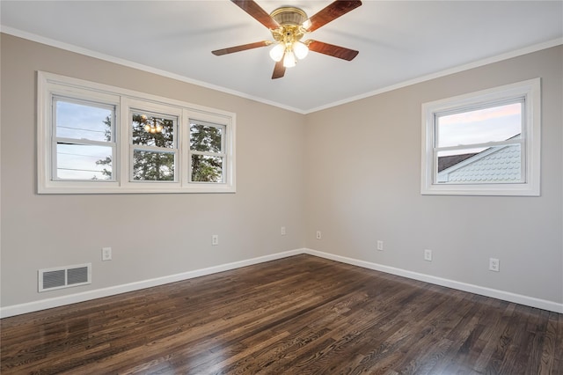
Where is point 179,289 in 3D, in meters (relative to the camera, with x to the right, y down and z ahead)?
(-1.20, 1.19, 3.17)

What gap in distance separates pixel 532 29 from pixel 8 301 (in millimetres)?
5296

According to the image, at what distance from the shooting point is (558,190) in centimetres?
259

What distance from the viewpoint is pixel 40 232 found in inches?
102

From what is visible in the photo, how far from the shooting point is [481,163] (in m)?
3.13

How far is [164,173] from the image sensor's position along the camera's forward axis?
3.44 metres

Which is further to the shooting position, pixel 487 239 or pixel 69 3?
pixel 487 239

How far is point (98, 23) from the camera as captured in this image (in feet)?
7.80

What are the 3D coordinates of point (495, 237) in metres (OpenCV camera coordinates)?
(2.31, 0.54, 2.93)

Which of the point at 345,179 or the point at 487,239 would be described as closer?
the point at 487,239

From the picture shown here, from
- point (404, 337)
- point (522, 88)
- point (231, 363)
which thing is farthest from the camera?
point (522, 88)

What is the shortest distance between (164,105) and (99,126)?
75 cm

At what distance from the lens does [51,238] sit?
2.65m

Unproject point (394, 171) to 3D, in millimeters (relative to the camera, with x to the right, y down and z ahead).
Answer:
(1567, -226, 3760)

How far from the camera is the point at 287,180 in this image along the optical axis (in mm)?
4719

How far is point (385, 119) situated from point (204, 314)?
132 inches

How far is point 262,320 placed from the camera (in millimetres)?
2400

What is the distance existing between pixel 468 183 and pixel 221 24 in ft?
10.4

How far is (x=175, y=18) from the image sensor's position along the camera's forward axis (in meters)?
2.32

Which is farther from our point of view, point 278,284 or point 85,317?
point 278,284

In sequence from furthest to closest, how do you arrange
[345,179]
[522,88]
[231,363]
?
1. [345,179]
2. [522,88]
3. [231,363]

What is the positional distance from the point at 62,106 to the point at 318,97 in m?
3.24

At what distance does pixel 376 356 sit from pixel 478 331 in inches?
40.3
